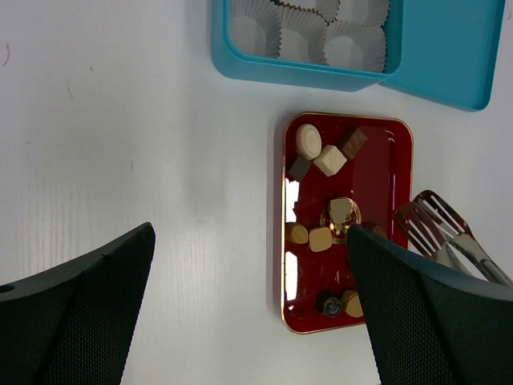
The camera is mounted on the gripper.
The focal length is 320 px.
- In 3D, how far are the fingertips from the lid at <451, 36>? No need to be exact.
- Around 0.42 m.
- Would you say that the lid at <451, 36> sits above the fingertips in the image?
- Yes.
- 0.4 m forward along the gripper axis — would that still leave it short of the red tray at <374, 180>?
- No.
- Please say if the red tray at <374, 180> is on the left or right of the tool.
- Right.
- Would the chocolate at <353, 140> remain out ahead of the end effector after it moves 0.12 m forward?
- Yes.
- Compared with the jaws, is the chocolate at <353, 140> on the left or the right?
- Right.
